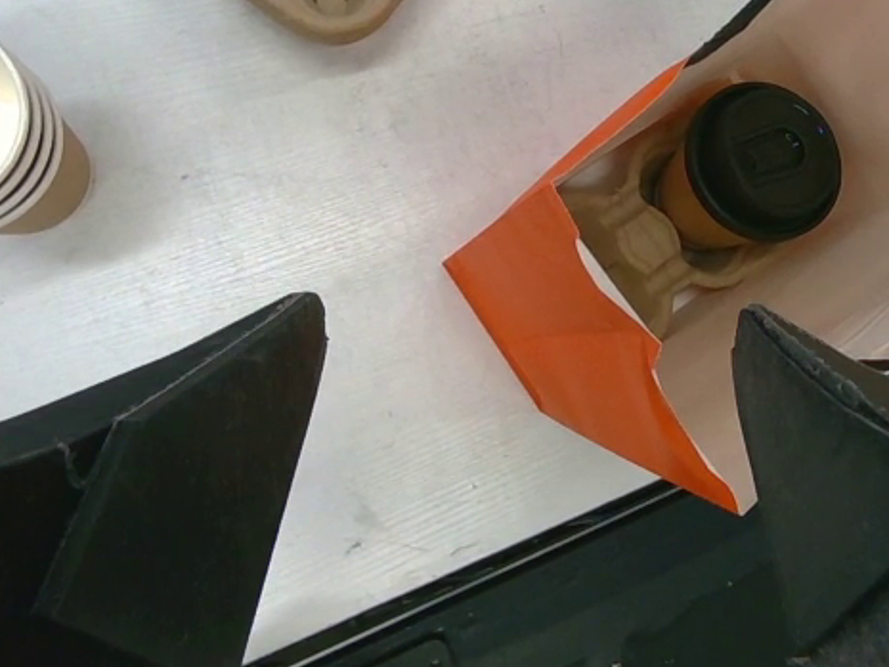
<question>Work out how far the gripper fingertips are from the brown holder at (633,239). Use inches. Digits only.</question>
<answer>11.9</answer>
